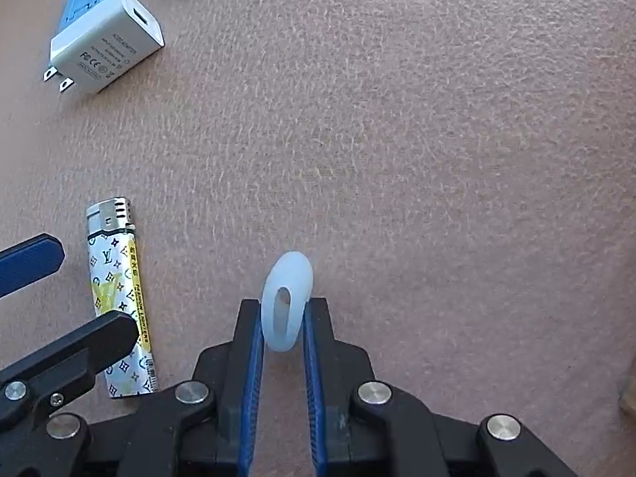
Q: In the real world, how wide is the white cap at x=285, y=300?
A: 1.3 cm.
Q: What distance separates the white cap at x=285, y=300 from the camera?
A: 11.7 cm.
